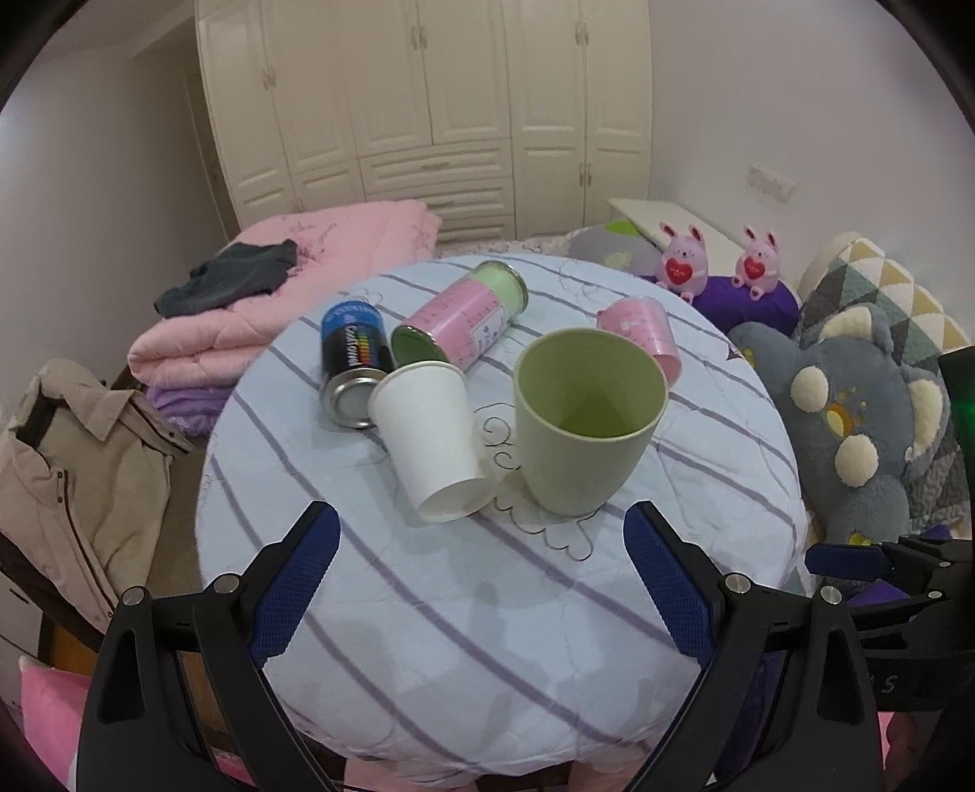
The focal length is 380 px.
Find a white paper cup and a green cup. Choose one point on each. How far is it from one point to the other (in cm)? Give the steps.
White paper cup: pixel (430, 439), depth ≈ 21.5 cm
Green cup: pixel (585, 421), depth ≈ 23.6 cm
Offset across the image ≈ 9.7 cm
Depth offset = 23.6 − 21.5 = 2.1 cm
Distance = √(offset across the image² + depth offset²) = √(9.7² + 2.1²) = 9.9 cm
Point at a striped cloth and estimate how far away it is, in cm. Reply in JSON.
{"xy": [464, 616], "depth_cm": 18.8}
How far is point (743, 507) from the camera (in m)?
0.212
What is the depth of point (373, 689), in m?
0.156
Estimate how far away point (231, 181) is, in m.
1.501
